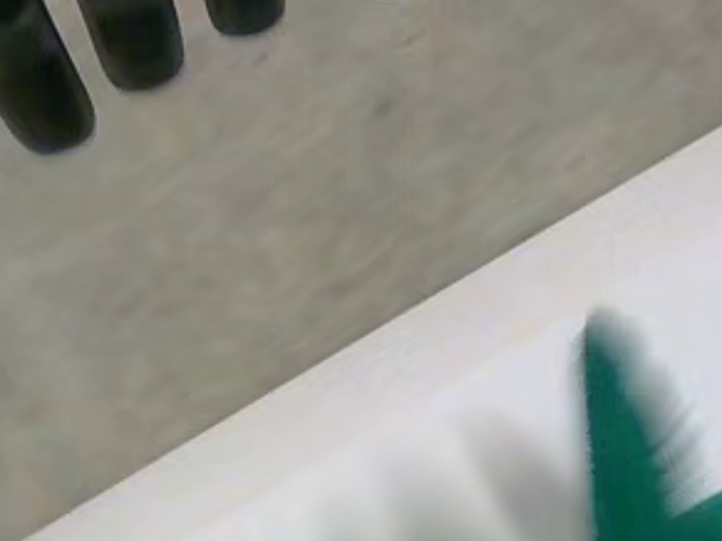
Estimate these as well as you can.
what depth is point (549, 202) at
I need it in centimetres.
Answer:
Maybe 53.6 centimetres.
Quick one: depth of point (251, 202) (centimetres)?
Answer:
Looks like 52.4 centimetres.
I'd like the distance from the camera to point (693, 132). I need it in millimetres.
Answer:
Looks like 539 millimetres.
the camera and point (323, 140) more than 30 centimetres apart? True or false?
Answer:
true
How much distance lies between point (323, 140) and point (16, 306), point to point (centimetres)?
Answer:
approx 18.3 centimetres
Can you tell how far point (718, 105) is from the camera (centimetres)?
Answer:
Approximately 53.8 centimetres.
